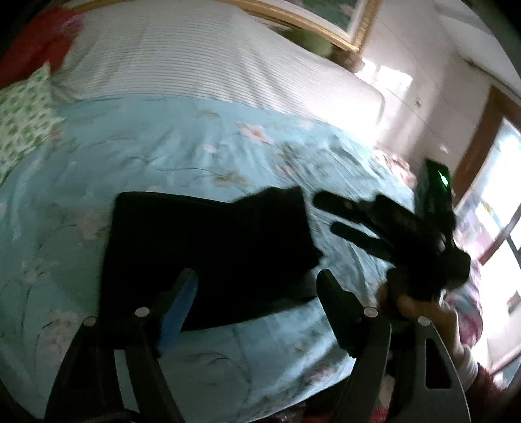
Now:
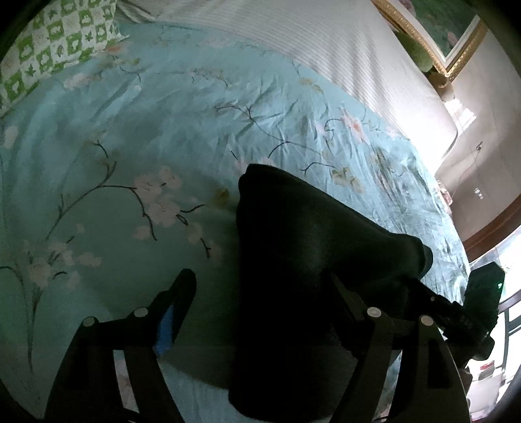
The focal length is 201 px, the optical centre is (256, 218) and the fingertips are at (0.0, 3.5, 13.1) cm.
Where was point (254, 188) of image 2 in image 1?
[118, 209]
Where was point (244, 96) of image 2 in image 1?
[145, 146]
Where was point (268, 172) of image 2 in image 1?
[128, 195]
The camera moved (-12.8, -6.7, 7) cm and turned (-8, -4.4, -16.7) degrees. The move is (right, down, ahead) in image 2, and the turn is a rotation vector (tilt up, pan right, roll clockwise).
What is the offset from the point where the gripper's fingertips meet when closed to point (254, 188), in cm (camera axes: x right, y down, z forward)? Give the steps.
Same point in image 1: (118, 209)
Lens distortion: too large to triangulate
Depth by eye ≈ 13.5 cm
Right of the camera = (x − centre x) × depth ÷ focal length = (254 − 256) × 13.5 ÷ 201 = -0.1 cm
Down from the camera = (y − centre y) × depth ÷ focal length = (188 − 218) × 13.5 ÷ 201 = -2.0 cm
From the fingertips = (right, down, depth) − fingertips = (-0.1, -2.0, 13.5) − (0.0, 3.5, 13.1) = (-0.1, -5.5, 0.4) cm
Between the fingers? no
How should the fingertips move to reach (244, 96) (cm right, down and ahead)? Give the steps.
Same point in image 1: (145, 146)
Lens distortion: too large to triangulate
Depth by eye ≈ 26.9 cm
Right of the camera ≈ -1.9 cm
Down from the camera ≈ -18.9 cm
From the fingertips = (right, down, depth) − fingertips = (-1.9, -18.9, 26.9) − (0.0, 3.5, 13.1) = (-1.9, -22.4, 13.8) cm
Between the fingers? no
